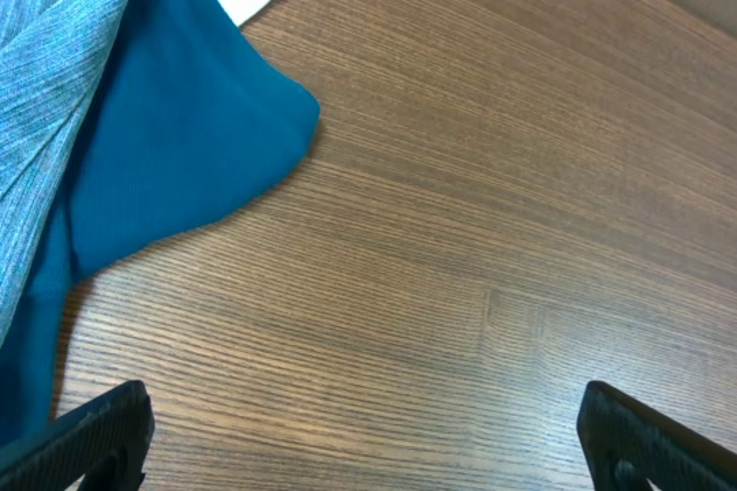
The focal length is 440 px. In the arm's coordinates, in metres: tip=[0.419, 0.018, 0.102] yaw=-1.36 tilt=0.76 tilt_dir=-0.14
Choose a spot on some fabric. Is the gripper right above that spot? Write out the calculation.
Fabric: pixel (18, 49)
Where the gripper would land: (287, 378)
Error right in the picture ~ -0.111 m
Error up in the picture ~ 0.118 m
Picture right, in the arm's axes = (cos(yaw), sin(yaw)) = (cos(-1.36), sin(-1.36)) = (0.209, -0.978)
Picture up, in the arm's axes = (-sin(yaw), cos(yaw)) = (0.978, 0.209)
Move = error right * picture right + error up * picture up = -0.111 * (0.209, -0.978) + 0.118 * (0.978, 0.209) = (0.092, 0.133) m
Goal = tip + move = (0.419, 0.018) + (0.092, 0.133) = (0.511, 0.151) m
Length of the move = sqrt(0.092**2 + 0.133**2) = 0.162 m
Lined up (within 0.02 m)? 0.162 >= 0.02, so no
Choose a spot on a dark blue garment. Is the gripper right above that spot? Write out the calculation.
Dark blue garment: pixel (197, 134)
Where the gripper would land: (287, 378)
Error right in the picture ~ -0.049 m
Error up in the picture ~ 0.108 m
Picture right, in the arm's axes = (cos(yaw), sin(yaw)) = (cos(-1.36), sin(-1.36)) = (0.209, -0.978)
Picture up, in the arm's axes = (-sin(yaw), cos(yaw)) = (0.978, 0.209)
Move = error right * picture right + error up * picture up = -0.049 * (0.209, -0.978) + 0.108 * (0.978, 0.209) = (0.095, 0.070) m
Goal = tip + move = (0.419, 0.018) + (0.095, 0.070) = (0.514, 0.088) m
Length of the move = sqrt(0.095**2 + 0.070**2) = 0.118 m
Lined up (within 0.02 m)? 0.118 >= 0.02, so no
